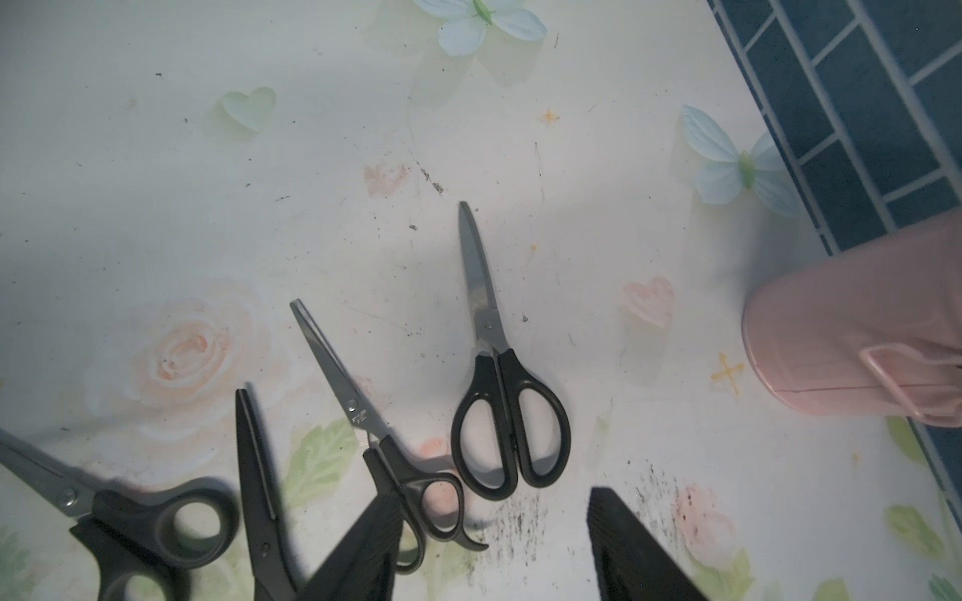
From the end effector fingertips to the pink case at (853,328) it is 20.7 centimeters.
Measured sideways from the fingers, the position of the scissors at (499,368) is 0.8 centimeters to the right.
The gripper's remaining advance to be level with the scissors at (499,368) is 10.5 centimeters.
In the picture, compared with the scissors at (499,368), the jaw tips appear lower.
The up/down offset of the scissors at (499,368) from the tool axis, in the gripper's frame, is 3.3 centimeters down.
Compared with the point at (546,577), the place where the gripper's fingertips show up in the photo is higher.
